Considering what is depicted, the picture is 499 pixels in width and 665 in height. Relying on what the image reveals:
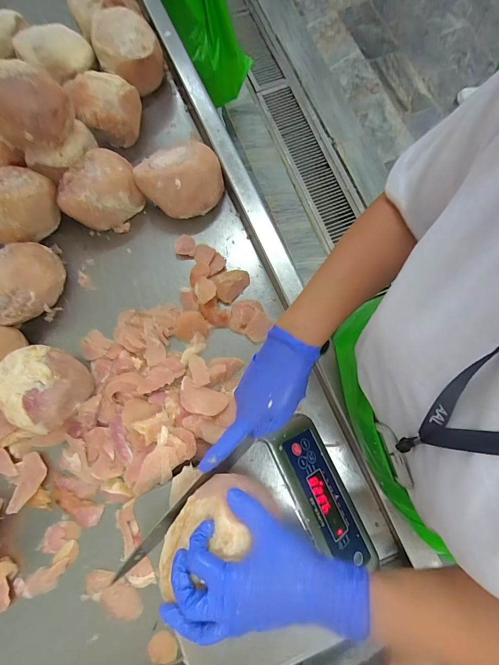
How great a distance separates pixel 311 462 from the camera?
0.445m

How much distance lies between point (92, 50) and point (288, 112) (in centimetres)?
133.6

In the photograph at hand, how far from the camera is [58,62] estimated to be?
0.628 m

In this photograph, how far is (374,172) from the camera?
5.169 feet

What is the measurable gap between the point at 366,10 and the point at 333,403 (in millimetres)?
2277

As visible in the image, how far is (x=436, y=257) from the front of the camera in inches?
9.06

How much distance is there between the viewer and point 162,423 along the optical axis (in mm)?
468

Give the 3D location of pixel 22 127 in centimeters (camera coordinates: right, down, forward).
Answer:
(-34.3, -30.9, 49.6)

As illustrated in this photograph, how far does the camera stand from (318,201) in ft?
5.166

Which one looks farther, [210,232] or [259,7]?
[259,7]

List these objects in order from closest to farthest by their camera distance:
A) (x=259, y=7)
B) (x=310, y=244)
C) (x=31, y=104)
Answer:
(x=31, y=104)
(x=310, y=244)
(x=259, y=7)

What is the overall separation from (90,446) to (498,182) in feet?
1.896

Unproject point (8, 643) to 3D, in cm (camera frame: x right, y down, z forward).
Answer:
(-34.9, 45.1, 45.6)

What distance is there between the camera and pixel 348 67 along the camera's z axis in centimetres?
172.3

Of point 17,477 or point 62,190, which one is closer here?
point 17,477

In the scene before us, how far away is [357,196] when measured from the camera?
1565mm

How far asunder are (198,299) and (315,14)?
7.026ft

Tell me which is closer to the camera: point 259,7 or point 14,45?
point 14,45

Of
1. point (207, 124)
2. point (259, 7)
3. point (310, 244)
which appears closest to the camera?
point (207, 124)

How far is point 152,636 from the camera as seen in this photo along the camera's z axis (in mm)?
447

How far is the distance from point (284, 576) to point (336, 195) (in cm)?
163.3

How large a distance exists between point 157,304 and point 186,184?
0.208 meters

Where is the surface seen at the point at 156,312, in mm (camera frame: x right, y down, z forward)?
(-162, -34, 562)
